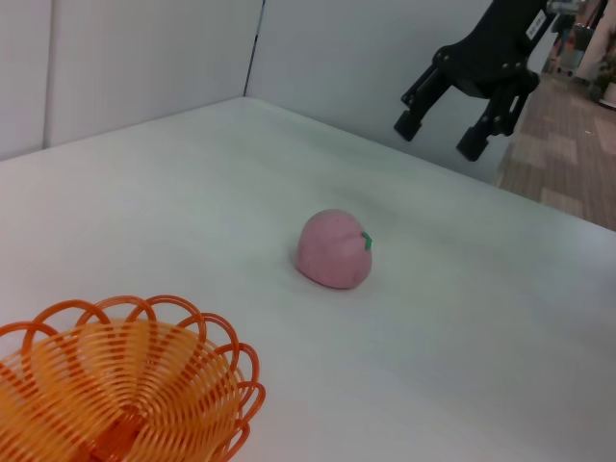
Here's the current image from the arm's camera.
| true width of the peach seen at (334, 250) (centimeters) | 5.7 |
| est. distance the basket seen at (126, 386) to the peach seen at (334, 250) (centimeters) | 18.6 |
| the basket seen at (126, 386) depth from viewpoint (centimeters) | 29.6 |
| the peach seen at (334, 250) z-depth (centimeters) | 43.0 |
